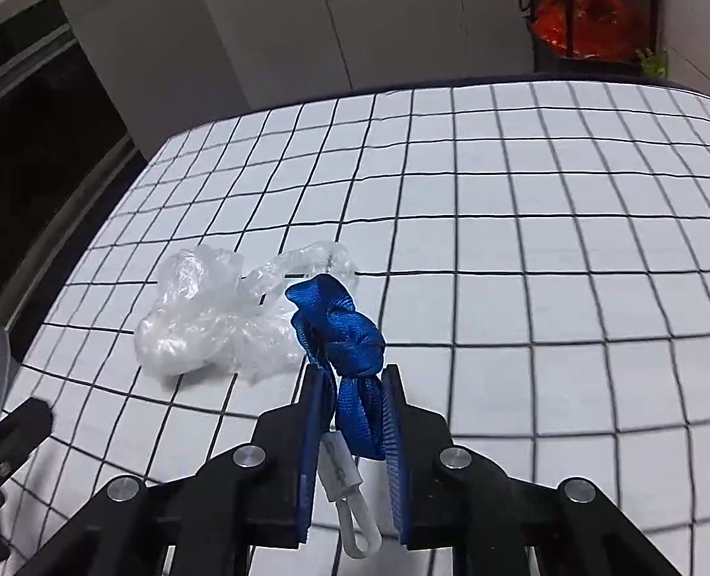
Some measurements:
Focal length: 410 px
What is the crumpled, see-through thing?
It looks like a crumpled clear plastic bag.
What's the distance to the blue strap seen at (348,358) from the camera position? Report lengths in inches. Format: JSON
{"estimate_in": 4.8}
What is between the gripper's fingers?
A knotted blue strap
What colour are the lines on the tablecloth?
The lines on the tablecloth are black.
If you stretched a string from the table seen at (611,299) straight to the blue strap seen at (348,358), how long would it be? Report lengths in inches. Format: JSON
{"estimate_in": 6.1}
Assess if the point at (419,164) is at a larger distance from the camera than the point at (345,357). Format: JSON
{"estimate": true}
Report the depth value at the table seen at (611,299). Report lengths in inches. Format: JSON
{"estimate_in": 7.3}
